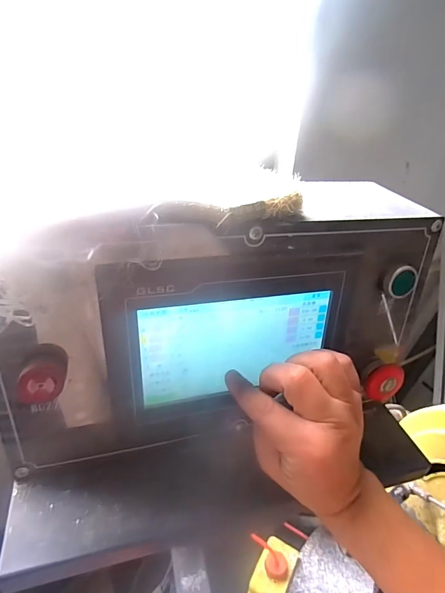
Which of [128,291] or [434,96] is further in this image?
[434,96]

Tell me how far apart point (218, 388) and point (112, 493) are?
0.390 feet

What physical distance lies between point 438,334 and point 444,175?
396 mm

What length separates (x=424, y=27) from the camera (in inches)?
27.44

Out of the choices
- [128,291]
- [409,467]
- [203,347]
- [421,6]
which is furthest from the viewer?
[421,6]

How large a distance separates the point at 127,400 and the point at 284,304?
143 millimetres

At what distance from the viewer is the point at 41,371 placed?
0.24 m

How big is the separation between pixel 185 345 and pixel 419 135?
0.77 metres

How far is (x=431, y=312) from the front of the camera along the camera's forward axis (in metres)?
0.96

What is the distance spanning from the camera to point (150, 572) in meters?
1.15

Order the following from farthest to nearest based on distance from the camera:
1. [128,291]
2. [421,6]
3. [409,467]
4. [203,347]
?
[421,6], [409,467], [203,347], [128,291]

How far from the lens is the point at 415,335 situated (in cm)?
99.6

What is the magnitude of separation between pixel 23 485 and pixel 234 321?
0.709ft

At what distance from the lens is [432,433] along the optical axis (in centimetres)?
47.9

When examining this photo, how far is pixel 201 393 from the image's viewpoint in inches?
11.74

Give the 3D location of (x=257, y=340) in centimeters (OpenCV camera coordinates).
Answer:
(2.9, 3.6, 29.4)

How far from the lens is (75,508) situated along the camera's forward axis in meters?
0.28

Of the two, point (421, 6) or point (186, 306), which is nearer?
point (186, 306)

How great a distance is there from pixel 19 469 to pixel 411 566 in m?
0.30

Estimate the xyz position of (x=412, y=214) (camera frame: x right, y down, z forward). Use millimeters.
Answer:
(159, -69, 302)

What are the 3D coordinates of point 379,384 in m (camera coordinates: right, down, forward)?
(0.145, 0.081, 0.332)

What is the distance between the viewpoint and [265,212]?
25.0 cm
